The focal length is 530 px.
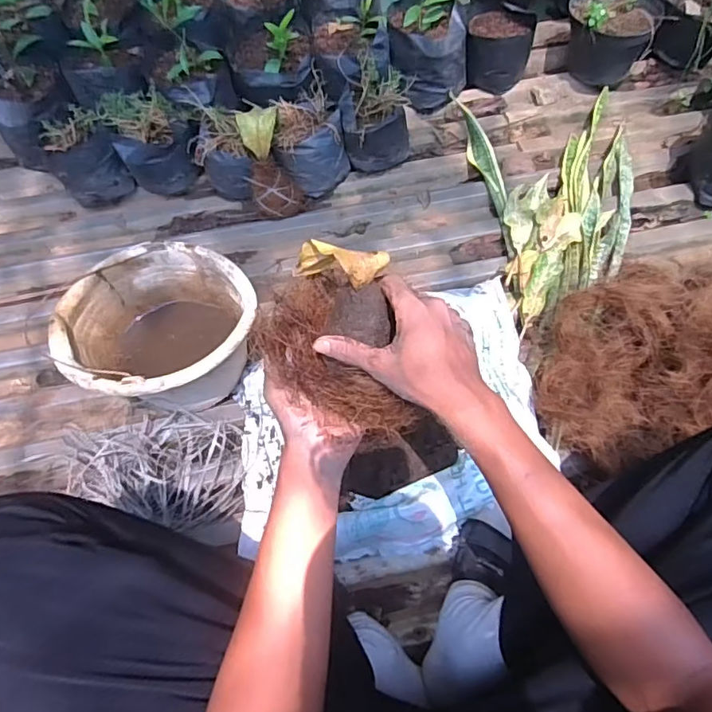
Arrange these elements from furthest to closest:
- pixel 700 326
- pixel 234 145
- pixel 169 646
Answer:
pixel 234 145 > pixel 700 326 > pixel 169 646

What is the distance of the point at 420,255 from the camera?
89.2cm

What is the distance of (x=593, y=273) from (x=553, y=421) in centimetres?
26.0

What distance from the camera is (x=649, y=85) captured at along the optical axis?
98.9 cm

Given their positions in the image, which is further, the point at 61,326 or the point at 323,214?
the point at 323,214

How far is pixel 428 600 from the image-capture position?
70.8 cm

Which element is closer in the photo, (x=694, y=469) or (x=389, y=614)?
(x=694, y=469)

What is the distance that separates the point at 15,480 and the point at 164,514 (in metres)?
0.245

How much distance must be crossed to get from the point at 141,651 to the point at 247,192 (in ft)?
2.265

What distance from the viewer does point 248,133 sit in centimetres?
80.1

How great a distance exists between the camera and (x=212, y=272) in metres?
0.743

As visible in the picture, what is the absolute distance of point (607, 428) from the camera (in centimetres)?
65.5

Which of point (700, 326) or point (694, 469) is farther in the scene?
point (700, 326)

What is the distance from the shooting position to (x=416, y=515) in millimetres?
647

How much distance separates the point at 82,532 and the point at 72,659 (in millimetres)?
83

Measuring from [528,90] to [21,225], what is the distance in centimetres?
99.0

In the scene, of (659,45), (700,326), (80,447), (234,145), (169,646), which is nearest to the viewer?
(169,646)

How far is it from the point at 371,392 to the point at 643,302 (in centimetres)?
43.5

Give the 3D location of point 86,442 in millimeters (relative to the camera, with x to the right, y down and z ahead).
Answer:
(-382, 119, 793)

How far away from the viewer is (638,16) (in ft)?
2.901

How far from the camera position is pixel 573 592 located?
383 mm

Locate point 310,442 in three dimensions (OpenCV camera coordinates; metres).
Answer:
(-0.037, 0.072, 0.465)

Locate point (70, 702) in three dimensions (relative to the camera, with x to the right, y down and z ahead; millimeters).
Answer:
(-192, 233, 392)
